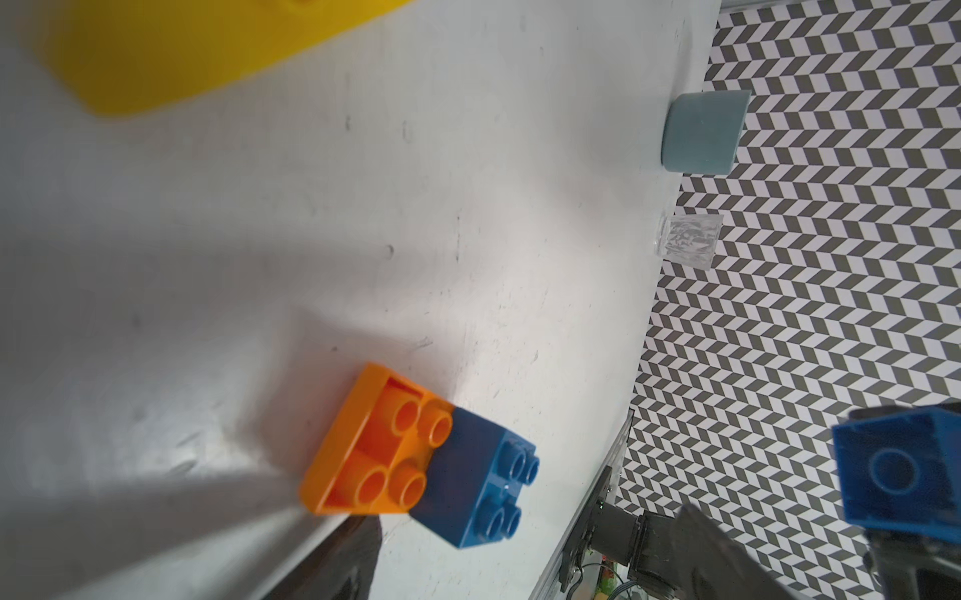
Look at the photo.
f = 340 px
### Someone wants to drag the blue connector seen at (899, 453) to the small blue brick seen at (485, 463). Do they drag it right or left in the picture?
left

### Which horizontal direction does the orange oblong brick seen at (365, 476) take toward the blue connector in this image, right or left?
right

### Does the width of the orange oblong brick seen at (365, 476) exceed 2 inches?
no

